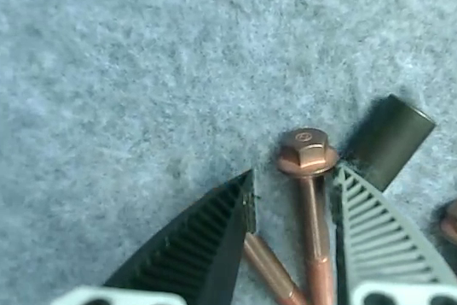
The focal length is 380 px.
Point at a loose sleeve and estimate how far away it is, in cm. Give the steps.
Pixel: (390, 139)
Endpoints: (362, 121), (410, 158)
Span in the image = √((410 − 362)² + (158 − 121)²) = 61 px
Actual span ≈ 2.0 cm
Distance from the camera = focal length × actual span ÷ span in the image = 380 × 2.0 ÷ 61 = 12.5 cm
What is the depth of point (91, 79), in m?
0.115
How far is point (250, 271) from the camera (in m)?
0.143
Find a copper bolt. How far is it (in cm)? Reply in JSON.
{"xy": [312, 220], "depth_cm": 13.2}
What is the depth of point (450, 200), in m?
0.149
